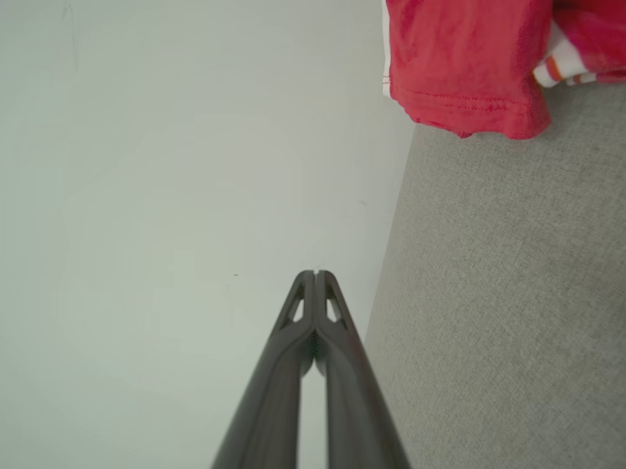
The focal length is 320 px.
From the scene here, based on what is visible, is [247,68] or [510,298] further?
[247,68]

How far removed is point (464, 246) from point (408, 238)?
0.384ft

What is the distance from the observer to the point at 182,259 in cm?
66.5

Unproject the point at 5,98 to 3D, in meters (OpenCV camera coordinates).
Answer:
(-0.528, -0.235, 0.549)

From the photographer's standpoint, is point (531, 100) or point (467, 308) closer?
point (531, 100)

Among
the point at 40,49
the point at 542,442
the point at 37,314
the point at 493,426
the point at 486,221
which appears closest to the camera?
the point at 542,442

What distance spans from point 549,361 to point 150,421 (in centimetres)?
105.2

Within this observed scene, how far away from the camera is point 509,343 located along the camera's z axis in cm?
16.6

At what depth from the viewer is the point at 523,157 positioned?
174mm

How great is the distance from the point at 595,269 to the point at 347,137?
0.490 meters

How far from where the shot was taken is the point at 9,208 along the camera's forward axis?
2.056 ft

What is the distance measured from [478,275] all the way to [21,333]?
3.275 feet

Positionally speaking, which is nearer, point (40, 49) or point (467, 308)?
point (467, 308)

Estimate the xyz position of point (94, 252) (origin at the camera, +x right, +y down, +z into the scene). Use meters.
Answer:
(-0.453, 0.037, 0.659)

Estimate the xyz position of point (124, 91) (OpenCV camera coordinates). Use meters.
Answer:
(-0.317, -0.240, 0.552)

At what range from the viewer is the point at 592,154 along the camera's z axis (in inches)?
5.23

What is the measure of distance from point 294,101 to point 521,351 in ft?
1.671

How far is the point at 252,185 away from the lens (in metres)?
0.612

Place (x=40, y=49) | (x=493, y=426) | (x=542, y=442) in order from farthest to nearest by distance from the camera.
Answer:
(x=40, y=49)
(x=493, y=426)
(x=542, y=442)

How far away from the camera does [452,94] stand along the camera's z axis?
0.174 metres

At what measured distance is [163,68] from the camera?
53.9 centimetres

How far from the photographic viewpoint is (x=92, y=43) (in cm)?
52.4

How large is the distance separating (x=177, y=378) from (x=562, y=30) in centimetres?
93.2
